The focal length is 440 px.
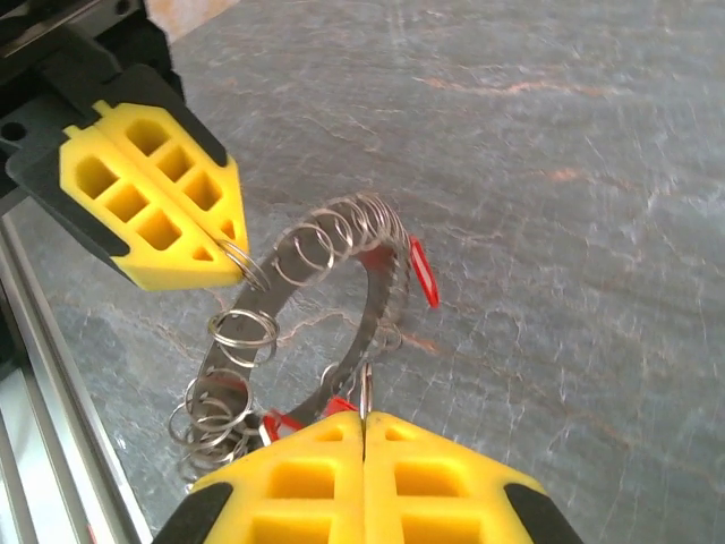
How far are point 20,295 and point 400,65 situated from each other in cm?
41.7

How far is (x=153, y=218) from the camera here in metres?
0.14

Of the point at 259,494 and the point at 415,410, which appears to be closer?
the point at 259,494

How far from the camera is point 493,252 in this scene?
1.002 feet

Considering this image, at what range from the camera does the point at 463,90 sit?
1.342 ft

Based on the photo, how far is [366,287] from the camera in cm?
31.2

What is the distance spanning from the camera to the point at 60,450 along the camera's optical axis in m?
0.29

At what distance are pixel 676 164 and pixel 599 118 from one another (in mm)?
71

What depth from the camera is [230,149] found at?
1.434 feet

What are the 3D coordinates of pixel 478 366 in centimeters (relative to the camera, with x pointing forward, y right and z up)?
(26.3, 6.6, -5.8)

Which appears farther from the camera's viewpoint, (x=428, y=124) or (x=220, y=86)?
(x=220, y=86)

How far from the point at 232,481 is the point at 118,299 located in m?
0.34

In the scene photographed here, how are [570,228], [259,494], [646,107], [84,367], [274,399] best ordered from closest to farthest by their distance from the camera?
[259,494], [274,399], [570,228], [84,367], [646,107]

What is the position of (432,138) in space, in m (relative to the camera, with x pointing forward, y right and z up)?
(0.381, 0.056, 0.111)

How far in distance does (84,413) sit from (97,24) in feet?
0.88

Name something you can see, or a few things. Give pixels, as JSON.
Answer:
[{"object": "keyring", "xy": [374, 317]}]

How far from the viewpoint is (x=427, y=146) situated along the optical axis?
377 millimetres

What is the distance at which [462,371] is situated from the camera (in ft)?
0.87
